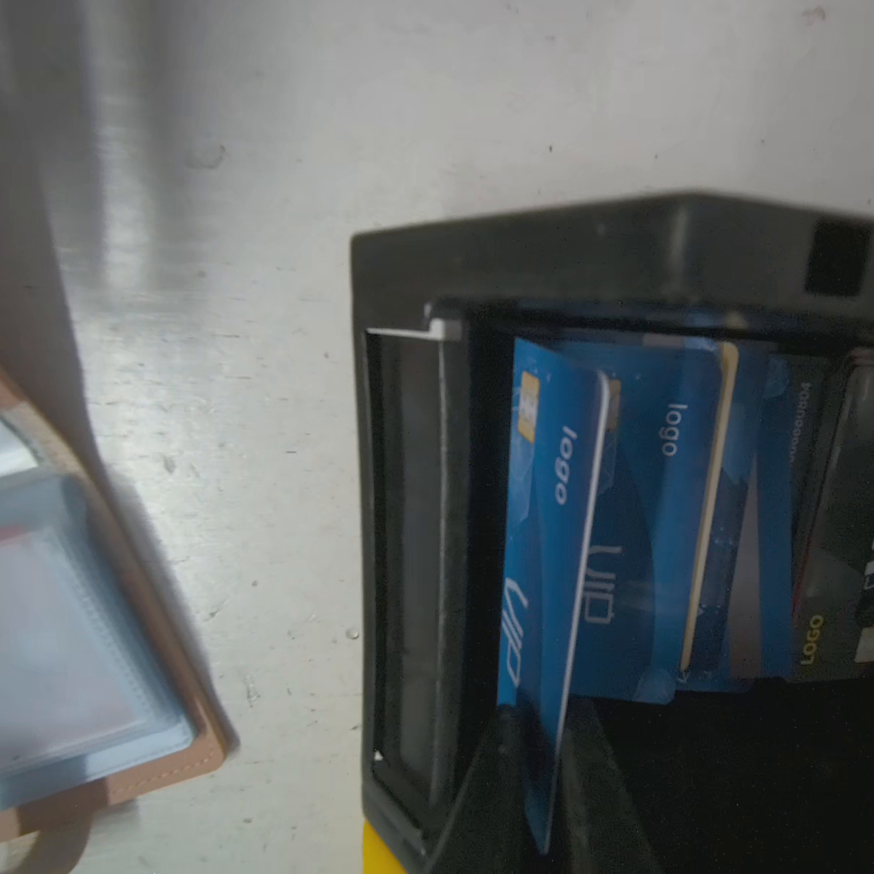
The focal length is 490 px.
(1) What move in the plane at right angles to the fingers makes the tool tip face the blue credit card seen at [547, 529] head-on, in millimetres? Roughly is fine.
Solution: 2 mm right; 42 mm up.
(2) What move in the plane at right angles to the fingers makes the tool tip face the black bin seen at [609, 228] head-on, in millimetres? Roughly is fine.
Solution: 7 mm right; 84 mm up.
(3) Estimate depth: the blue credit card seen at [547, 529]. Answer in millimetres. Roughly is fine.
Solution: Approx. 79 mm.
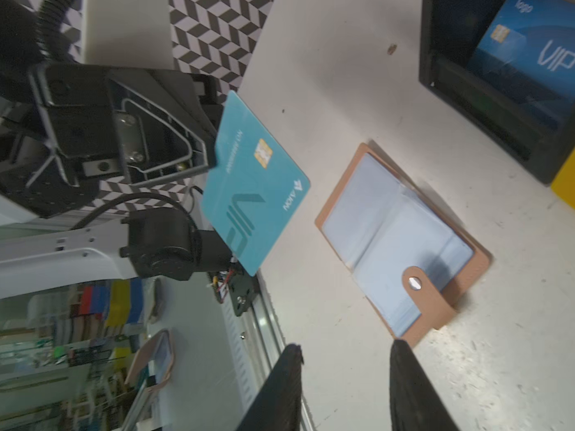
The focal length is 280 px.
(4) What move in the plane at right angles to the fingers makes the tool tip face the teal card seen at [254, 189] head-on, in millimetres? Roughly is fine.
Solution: 40 mm left; 29 mm up.
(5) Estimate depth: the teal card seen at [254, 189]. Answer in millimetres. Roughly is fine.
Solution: Approx. 143 mm.
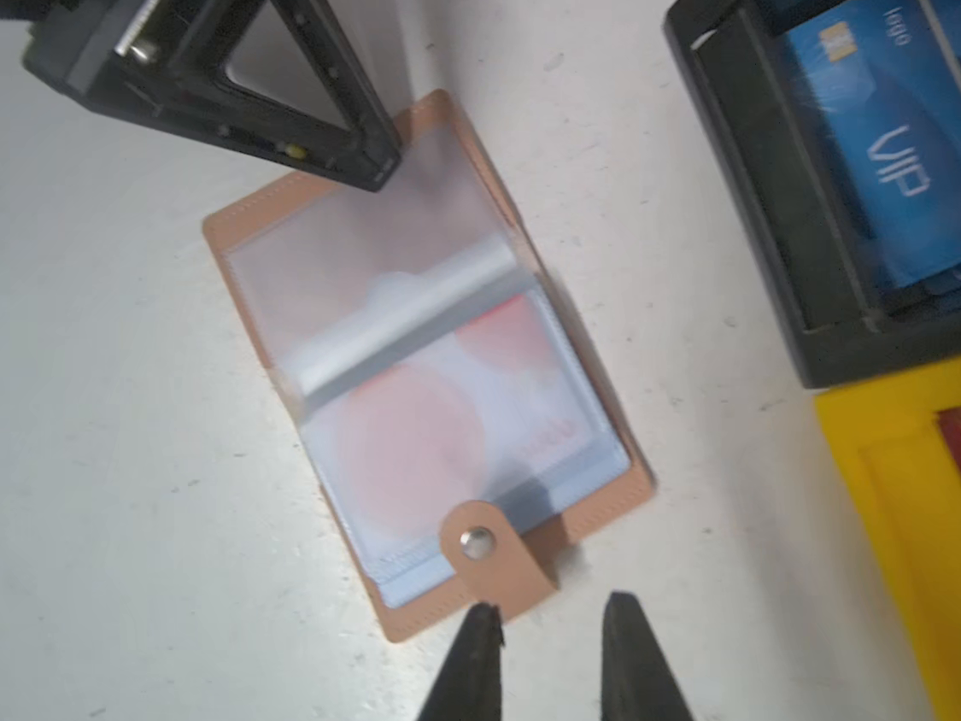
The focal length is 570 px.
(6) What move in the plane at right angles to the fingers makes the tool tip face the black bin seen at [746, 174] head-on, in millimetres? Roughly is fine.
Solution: 66 mm right; 45 mm up.
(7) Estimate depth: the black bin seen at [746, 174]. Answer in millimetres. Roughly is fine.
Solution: Approx. 169 mm.
